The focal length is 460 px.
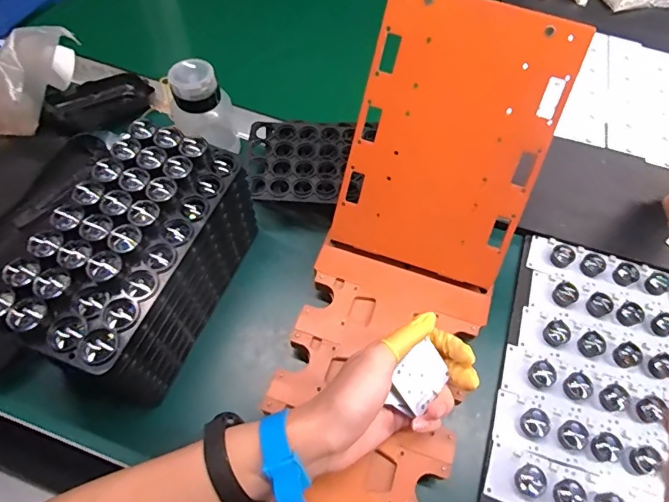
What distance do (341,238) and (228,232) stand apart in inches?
4.13

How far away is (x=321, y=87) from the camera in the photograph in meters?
1.053

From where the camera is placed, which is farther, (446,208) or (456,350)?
(446,208)

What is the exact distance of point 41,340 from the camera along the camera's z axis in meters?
0.316

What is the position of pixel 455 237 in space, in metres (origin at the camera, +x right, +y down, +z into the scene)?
(0.111, -0.013, 0.411)

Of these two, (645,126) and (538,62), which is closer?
(538,62)

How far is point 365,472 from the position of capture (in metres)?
0.372

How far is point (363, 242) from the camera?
441mm

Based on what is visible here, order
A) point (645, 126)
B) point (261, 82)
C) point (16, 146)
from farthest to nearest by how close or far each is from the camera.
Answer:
point (261, 82)
point (645, 126)
point (16, 146)

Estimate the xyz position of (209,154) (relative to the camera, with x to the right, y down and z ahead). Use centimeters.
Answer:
(-10.4, -8.2, 39.0)

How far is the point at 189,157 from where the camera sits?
377mm

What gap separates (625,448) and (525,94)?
0.317 meters

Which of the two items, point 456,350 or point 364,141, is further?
point 364,141

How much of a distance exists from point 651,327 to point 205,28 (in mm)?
960

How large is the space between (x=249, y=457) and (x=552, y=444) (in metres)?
0.258

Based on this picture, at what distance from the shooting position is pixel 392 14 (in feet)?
1.165

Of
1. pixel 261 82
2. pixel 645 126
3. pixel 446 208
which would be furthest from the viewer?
pixel 261 82

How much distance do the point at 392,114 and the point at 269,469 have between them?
28.5 centimetres

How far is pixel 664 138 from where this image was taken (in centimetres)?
55.2

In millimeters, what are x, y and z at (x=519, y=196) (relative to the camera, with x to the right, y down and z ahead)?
(160, -47, 383)

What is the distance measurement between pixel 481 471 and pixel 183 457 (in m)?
0.241

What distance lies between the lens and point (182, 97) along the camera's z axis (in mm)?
446

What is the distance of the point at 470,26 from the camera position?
345mm
